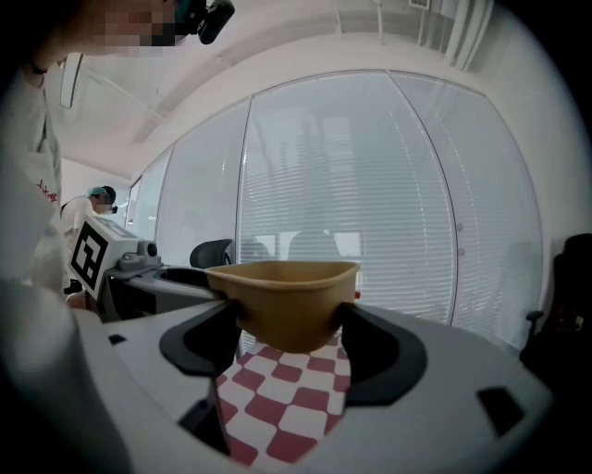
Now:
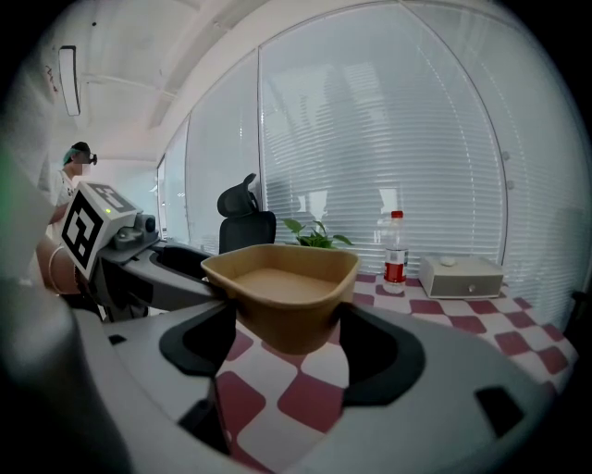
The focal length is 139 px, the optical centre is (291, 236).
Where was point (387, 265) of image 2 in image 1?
hidden
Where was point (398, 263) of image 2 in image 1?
hidden
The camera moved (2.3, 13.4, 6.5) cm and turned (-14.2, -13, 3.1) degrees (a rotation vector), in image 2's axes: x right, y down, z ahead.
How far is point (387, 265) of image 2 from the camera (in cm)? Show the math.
Same point in image 1: hidden, so can't triangulate
Depth by eye ≈ 33.8 cm
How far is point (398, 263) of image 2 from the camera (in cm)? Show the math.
Same point in image 1: hidden, so can't triangulate
Depth by eye ≈ 30.9 cm
